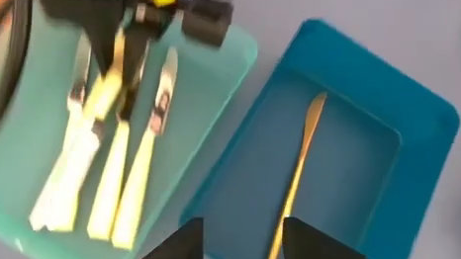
Suppose a robot drags the blue tray at (368, 122) a little to the right. Relative to the image, is that away from the centre or toward the centre?
Away from the centre

After exchanging the two side halves of this picture, would the left half contain the part of the blue tray at (368, 122)?
Yes

